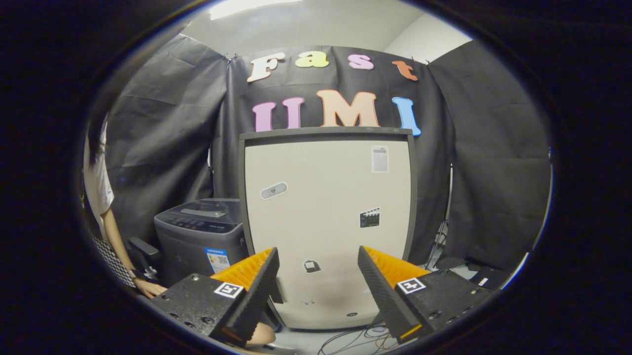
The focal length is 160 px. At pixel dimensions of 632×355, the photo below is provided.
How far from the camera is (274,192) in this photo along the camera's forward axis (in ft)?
1.016

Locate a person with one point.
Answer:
[98,197]

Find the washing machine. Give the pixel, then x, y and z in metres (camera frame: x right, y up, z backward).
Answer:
[199, 236], at (-0.323, -0.162, -0.324)

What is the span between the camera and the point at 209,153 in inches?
29.93

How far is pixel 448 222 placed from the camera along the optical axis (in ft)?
2.773

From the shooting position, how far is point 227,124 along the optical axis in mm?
780

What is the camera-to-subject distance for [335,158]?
0.303 metres

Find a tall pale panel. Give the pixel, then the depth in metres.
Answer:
(328, 227), 0.317 metres

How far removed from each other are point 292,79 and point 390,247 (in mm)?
1019

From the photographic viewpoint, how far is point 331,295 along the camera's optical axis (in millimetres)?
332

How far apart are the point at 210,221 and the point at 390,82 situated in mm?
1224

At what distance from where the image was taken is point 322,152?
0.991 feet

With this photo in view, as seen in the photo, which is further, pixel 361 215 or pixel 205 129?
pixel 205 129

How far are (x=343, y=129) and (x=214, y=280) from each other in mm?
313

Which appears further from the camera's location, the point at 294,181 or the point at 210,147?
the point at 210,147

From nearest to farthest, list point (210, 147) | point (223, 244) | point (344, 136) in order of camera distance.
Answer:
point (344, 136) < point (223, 244) < point (210, 147)

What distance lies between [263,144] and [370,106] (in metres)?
0.688

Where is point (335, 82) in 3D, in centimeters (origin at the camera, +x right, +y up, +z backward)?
(9.1, 65.9, -74.2)

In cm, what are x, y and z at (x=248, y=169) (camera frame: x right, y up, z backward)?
(-14.5, 3.4, -30.6)

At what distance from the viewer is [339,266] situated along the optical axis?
0.325m
